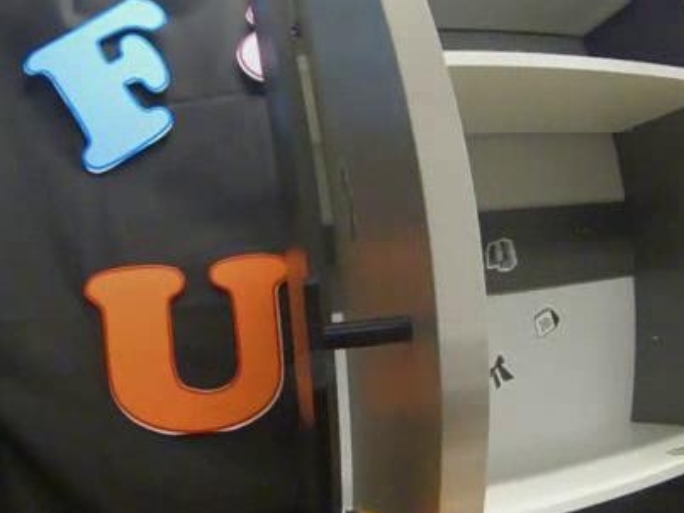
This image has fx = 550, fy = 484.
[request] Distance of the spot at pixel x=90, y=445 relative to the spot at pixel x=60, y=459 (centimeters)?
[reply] 6.1 cm
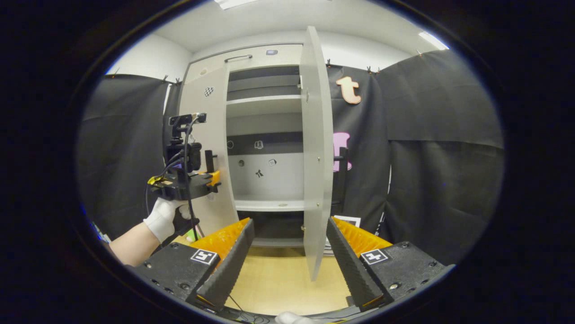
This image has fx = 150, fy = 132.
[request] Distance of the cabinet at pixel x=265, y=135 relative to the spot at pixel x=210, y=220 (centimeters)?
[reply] 54.7 cm
